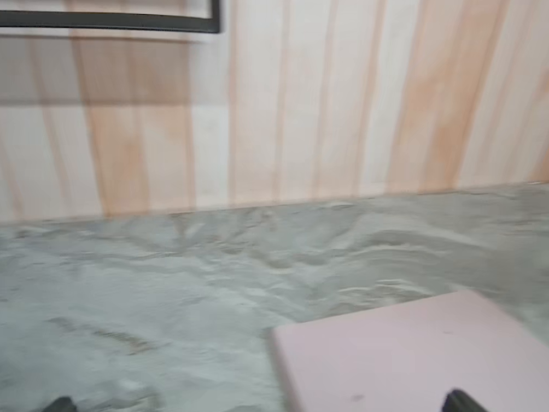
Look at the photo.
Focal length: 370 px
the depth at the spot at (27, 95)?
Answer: around 47.4 cm
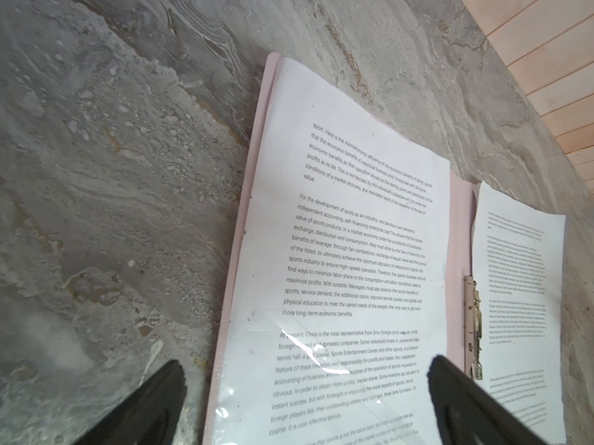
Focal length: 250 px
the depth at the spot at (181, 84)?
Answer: around 15.3 cm
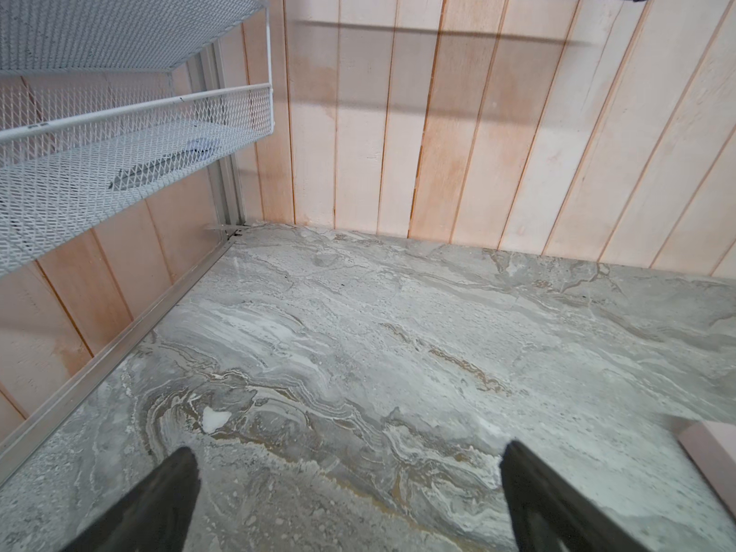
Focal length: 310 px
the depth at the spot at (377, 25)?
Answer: around 37.6 cm
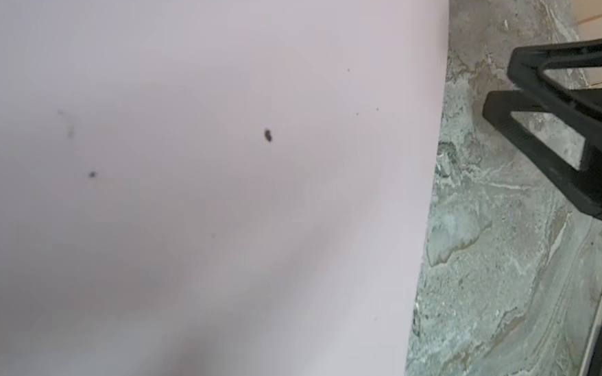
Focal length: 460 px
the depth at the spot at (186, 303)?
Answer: around 12.7 cm
